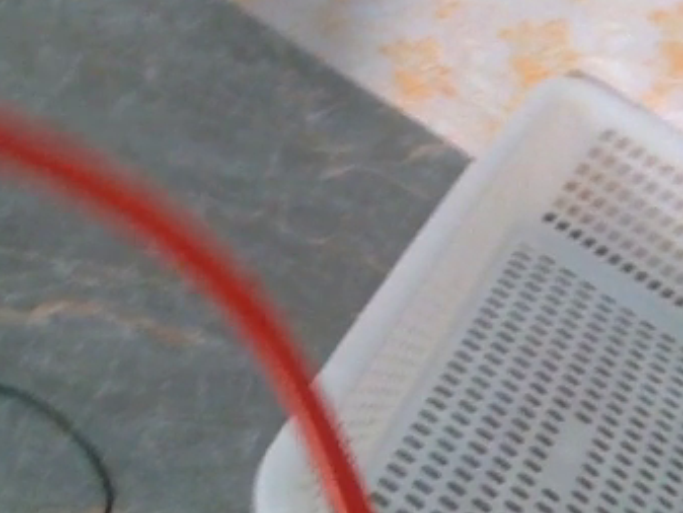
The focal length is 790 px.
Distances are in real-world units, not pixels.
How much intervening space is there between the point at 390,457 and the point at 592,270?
8.04 inches

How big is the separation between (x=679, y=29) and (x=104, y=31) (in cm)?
36.7

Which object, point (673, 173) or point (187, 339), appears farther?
point (673, 173)

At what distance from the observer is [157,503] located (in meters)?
0.378

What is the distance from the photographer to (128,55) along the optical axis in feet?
1.777

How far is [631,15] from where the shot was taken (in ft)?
1.476

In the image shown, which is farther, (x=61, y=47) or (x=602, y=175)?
(x=61, y=47)

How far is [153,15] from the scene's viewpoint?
57.0 centimetres

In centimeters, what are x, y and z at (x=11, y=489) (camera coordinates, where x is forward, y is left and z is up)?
(36.7, 14.9, -10.6)

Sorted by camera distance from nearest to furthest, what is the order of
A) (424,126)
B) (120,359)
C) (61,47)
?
(120,359) < (61,47) < (424,126)

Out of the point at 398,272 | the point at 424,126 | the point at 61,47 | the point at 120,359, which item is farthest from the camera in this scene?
the point at 424,126

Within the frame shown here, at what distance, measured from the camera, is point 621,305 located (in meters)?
0.515

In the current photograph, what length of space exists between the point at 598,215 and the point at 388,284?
8.60 inches

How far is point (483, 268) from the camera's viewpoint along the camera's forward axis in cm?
48.5

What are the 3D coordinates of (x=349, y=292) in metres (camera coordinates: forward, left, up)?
(0.475, -0.006, -0.022)

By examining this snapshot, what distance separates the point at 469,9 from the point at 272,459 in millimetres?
331

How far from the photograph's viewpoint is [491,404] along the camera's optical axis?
446 mm

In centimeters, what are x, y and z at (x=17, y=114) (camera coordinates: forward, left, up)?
(49.0, 19.2, 8.4)

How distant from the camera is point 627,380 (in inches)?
18.85

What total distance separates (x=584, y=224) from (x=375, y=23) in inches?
7.75

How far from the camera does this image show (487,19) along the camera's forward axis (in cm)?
50.1

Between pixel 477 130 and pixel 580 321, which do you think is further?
pixel 477 130

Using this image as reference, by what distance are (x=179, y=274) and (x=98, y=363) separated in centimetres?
6.9
